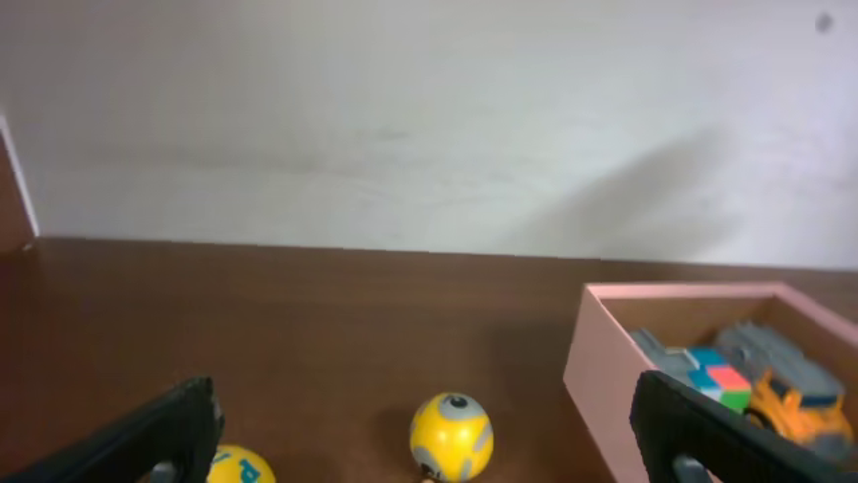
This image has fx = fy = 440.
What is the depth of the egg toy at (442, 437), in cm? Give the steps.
True size ~ 5.6 cm
Edge pixels: (409, 437), (492, 437)
Size in pixels = 492 - 409 = 83 px
Distance = focal length * true size / size in pixels = 440 * 5.6 / 83 = 29.7 cm
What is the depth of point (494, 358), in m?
0.430
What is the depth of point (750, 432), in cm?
6.5
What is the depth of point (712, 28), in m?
0.528
